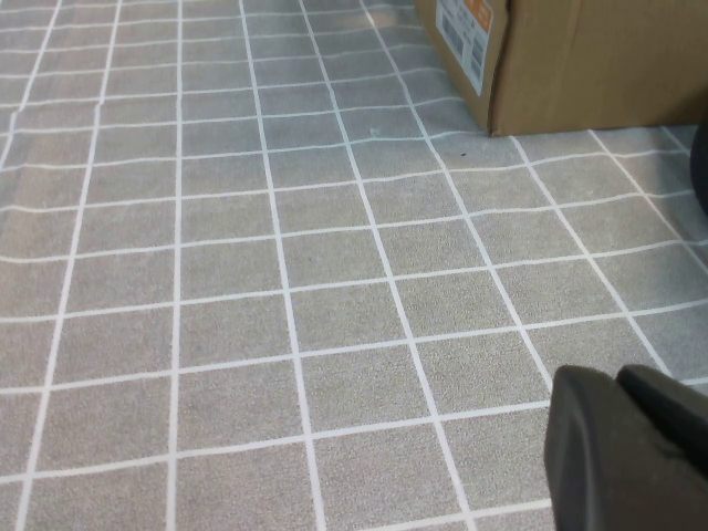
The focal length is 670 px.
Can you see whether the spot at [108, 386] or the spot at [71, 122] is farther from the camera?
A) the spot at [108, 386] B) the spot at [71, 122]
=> B
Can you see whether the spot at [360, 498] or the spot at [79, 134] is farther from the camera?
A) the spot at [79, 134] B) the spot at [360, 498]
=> A
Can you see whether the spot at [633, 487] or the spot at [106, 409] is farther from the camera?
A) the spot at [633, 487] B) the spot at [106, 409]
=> B
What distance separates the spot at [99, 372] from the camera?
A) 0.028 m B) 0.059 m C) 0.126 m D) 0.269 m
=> D
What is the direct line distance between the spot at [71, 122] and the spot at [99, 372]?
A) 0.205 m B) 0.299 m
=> A
